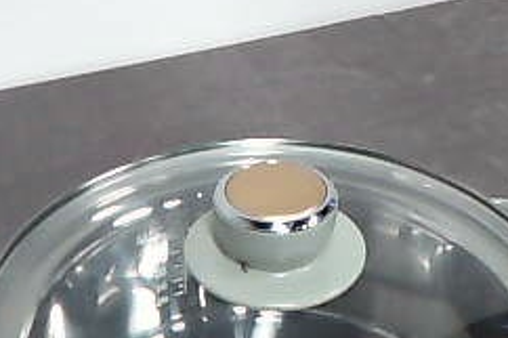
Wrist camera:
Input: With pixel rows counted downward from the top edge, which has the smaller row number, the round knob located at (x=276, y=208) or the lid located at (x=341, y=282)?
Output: the round knob
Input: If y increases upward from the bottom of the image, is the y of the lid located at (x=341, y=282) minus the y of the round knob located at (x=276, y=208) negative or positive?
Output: negative
